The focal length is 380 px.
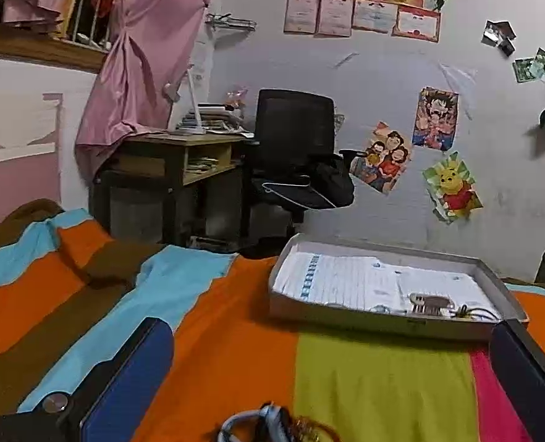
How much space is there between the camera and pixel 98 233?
0.973 meters

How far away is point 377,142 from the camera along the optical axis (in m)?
2.206

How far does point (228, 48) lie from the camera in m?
2.246

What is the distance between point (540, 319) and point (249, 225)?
2.045 meters

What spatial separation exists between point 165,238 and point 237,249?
1065mm

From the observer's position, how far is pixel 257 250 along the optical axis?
2274 millimetres

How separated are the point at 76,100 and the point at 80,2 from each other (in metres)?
0.351

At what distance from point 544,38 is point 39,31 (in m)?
2.730

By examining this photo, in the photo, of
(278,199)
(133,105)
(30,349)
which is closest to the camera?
(30,349)

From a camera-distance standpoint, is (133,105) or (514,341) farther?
(133,105)

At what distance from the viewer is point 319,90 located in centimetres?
220.4

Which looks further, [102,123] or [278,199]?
[278,199]

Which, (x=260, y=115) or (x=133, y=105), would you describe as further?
(x=260, y=115)

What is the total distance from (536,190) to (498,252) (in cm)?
49.5

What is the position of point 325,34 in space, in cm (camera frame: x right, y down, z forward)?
(29.7, -114.8, 212.0)

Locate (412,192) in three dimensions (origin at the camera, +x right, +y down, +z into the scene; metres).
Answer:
(0.858, -0.177, 2.227)

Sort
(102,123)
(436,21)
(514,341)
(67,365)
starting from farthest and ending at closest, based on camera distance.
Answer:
1. (436,21)
2. (102,123)
3. (67,365)
4. (514,341)

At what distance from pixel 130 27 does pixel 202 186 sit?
124.8 cm

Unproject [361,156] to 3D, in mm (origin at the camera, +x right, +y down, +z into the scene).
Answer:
(538, -393, 2243)

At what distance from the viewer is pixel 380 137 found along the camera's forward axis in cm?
219.7

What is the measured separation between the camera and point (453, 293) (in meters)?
0.552

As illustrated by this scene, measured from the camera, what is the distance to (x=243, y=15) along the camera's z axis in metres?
2.182

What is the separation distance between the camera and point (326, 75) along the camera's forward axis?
2177mm
